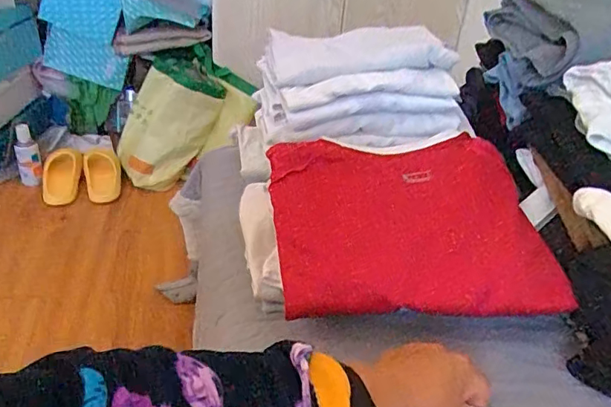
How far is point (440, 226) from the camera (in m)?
0.515
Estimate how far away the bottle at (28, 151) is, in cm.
147.0
